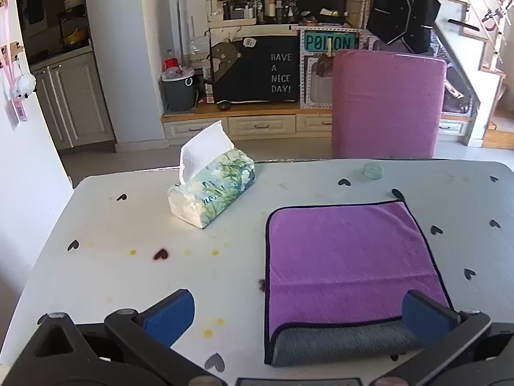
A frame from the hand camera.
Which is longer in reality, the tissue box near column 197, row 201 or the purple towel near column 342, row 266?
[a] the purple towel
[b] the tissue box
[a] the purple towel
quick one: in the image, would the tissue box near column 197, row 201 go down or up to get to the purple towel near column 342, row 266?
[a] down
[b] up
[a] down
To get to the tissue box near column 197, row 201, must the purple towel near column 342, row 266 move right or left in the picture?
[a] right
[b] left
[b] left
